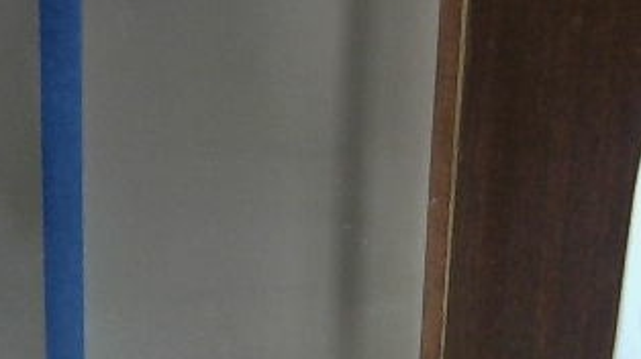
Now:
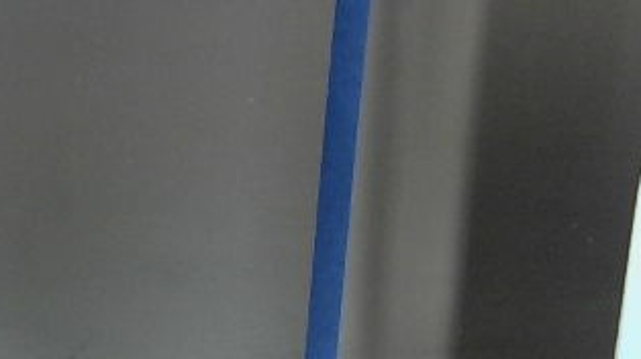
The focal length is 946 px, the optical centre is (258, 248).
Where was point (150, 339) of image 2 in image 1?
out of view
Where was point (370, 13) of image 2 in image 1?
[82, 6]
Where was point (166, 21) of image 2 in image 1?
out of view
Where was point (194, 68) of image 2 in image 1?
out of view
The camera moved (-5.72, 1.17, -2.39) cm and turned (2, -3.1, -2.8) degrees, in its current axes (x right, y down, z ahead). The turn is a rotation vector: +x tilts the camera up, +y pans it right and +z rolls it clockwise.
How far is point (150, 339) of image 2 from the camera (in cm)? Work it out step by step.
Match in image 1: out of view, so can't triangulate
Estimated depth ≈ 25.9 cm
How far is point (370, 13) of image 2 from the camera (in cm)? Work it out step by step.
Match in image 1: (82, 6)
Lens distortion: small
With the camera's turn undone = (82, 6) rotated by (-2, 3.1, 2.8) degrees = (147, 36)
Parallax in x = 147 − 370 = -223 px
Pixels from centre = 147 − 258 = -111 px
Depth = (focal length × move right − pixels from centre × move ahead) / parallax = (946 × (-5.72) − (-111) × (-2.39)) / (-223) = (-5411.12 − 265.29) / (-223) = -5676.41 / (-223) = 25.5 cm
